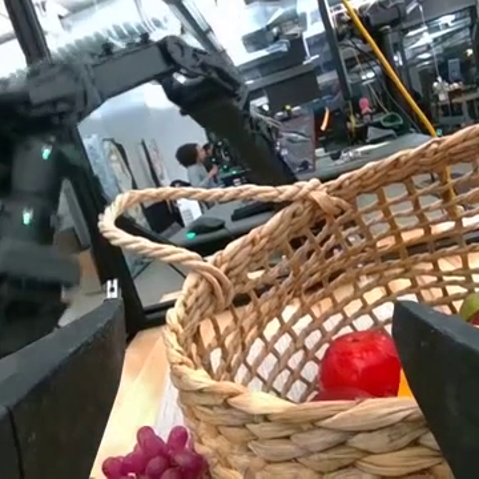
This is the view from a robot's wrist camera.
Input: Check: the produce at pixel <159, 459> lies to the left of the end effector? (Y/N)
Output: Y.
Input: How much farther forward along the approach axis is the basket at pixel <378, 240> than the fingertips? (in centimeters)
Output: Approximately 23.2 centimeters.
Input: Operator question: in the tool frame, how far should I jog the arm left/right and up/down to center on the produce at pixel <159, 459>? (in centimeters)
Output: Left: 6.9 centimeters / down: 24.6 centimeters.
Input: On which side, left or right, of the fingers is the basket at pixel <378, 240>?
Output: Right.
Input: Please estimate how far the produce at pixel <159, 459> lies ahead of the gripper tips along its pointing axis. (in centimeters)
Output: Approximately 18.4 centimeters.
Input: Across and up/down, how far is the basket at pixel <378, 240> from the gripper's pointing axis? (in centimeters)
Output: Right: 11.0 centimeters / down: 6.5 centimeters.
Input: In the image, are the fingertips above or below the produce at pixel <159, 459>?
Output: Above.
